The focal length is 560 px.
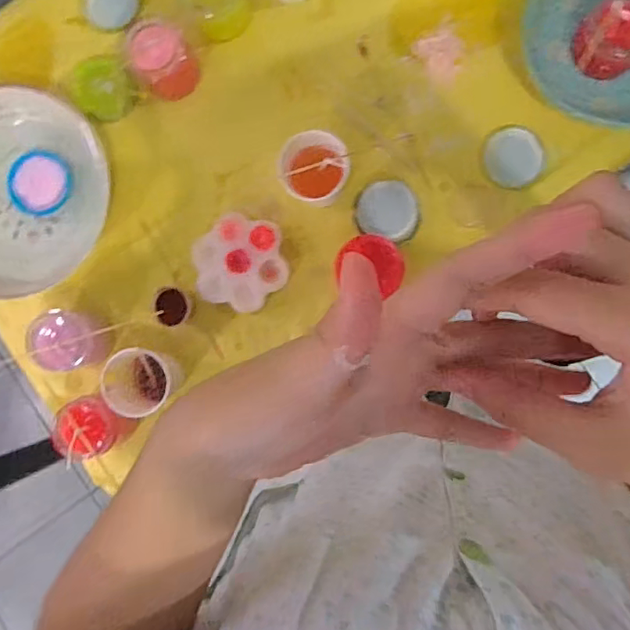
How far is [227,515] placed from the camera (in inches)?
10.74

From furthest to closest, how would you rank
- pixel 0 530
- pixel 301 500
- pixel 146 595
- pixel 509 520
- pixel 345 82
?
1. pixel 0 530
2. pixel 345 82
3. pixel 301 500
4. pixel 509 520
5. pixel 146 595

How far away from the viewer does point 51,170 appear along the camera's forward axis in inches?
26.89

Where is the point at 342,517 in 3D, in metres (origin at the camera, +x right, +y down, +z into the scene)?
(0.017, 0.122, 0.339)

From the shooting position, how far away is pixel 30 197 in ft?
2.26

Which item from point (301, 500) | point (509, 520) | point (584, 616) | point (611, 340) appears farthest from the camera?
point (301, 500)

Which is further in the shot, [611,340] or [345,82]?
[345,82]

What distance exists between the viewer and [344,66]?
67.3 cm

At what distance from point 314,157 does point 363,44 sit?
18.2 cm

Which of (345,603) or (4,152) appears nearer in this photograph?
(345,603)

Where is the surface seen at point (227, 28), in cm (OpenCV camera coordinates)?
(-10.2, -33.7, 64.9)

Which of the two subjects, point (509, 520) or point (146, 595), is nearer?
point (146, 595)

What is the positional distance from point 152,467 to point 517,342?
0.17 meters

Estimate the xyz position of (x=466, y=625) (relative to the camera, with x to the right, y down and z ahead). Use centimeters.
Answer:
(6.3, 12.9, 23.4)

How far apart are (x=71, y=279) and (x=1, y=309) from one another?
0.10m

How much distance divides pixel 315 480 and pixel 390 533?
11.1 cm

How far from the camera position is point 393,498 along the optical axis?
349 millimetres

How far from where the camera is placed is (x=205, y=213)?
69.4cm

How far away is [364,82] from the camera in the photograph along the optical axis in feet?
2.20

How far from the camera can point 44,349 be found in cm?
62.5

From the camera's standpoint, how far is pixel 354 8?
0.66 meters

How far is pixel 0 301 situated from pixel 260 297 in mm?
338

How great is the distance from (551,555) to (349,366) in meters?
0.19
